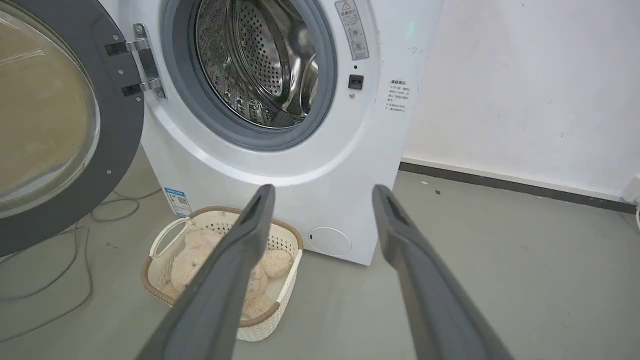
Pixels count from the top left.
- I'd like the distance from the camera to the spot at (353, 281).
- 64.1 cm
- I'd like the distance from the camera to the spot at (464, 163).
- 93.3 cm
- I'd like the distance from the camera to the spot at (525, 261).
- 70.0 cm
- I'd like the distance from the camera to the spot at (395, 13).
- 31.2 cm
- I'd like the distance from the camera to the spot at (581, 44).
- 64.0 cm
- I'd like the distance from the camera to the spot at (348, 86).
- 40.4 cm
